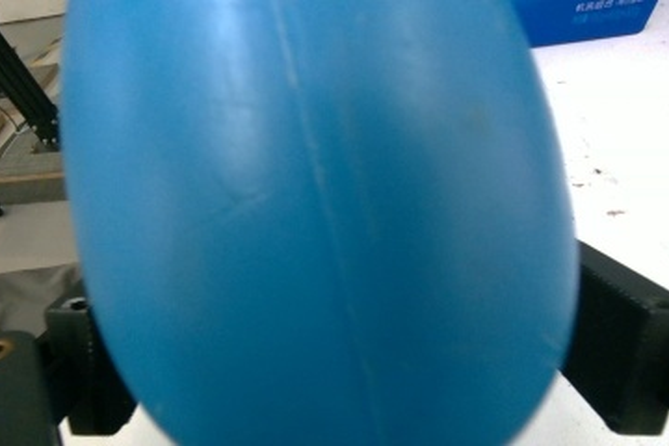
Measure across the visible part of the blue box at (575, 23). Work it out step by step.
Physical size: about 9.3 cm
Opposite edges: (523, 23), (645, 23)
Apparent size = 645 - 523 = 122 px
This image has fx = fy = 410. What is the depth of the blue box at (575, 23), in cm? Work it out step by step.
Depth = focal length * physical size / apparent size = 410 * 9.3 / 122 = 31.3 cm
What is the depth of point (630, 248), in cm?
19.7
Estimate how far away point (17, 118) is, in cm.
165.9
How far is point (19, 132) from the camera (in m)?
1.574
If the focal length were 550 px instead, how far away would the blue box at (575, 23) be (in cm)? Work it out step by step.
Depth = focal length * physical size / apparent size = 550 * 9.3 / 122 = 41.9 cm
